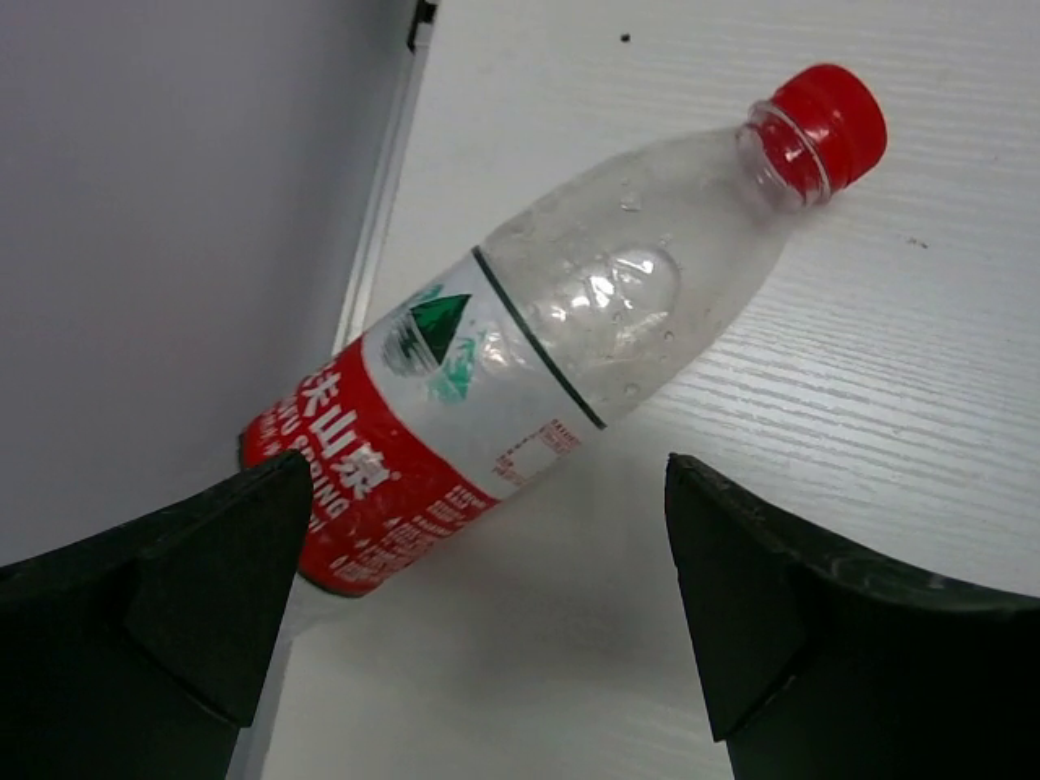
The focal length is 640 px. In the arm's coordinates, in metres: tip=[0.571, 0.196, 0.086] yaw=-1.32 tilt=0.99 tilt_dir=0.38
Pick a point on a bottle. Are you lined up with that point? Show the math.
Bottle: at (590, 299)
Going straight down, the gripper lands at: (495, 467)
Offset right in the picture ≈ 0.024 m
Offset up in the picture ≈ 0.040 m
Picture right, in the arm's axes = (cos(yaw), sin(yaw)) = (cos(-1.32), sin(-1.32)) = (0.248, -0.969)
Picture up, in the arm's axes = (-sin(yaw), cos(yaw)) = (0.969, 0.248)
Move = offset right × picture right + offset up × picture up = 0.024 × (0.248, -0.969) + 0.040 × (0.969, 0.248) = (0.045, -0.013) m
New position = tip + move = (0.571, 0.196) + (0.045, -0.013) = (0.616, 0.183) m
Distance to move = √(0.045² + (-0.013)²) = 0.047 m
Lined up (within 0.02 m)? 0.047 ≥ 0.02, so no
